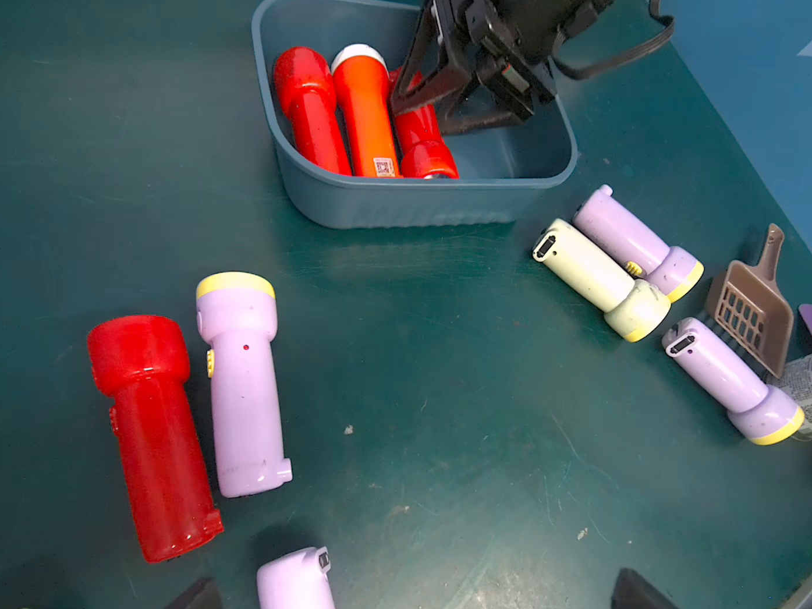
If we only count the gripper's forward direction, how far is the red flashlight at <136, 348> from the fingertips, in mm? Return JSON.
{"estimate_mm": 114}

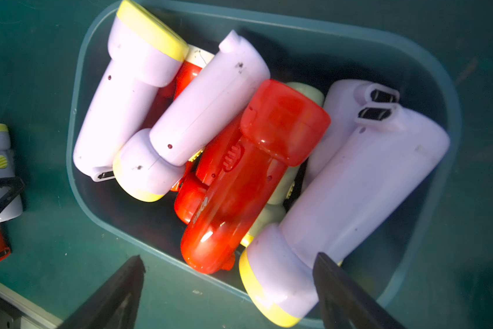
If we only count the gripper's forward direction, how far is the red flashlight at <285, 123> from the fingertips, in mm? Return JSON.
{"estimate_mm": 40}

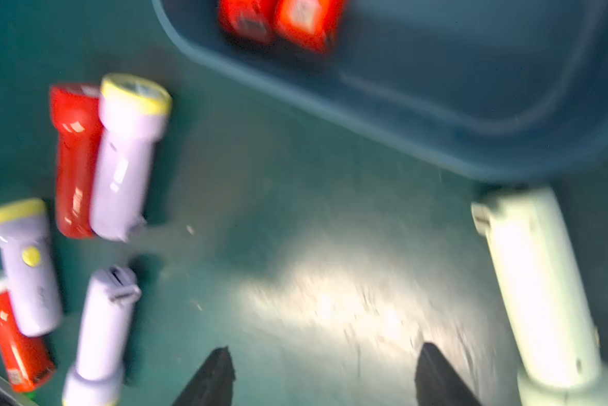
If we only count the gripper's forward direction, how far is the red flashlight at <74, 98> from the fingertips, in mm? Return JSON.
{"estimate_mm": 202}

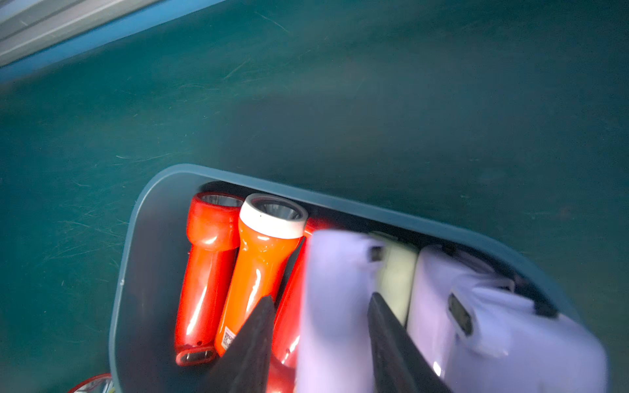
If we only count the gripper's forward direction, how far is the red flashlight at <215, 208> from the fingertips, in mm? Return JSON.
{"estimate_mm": 74}

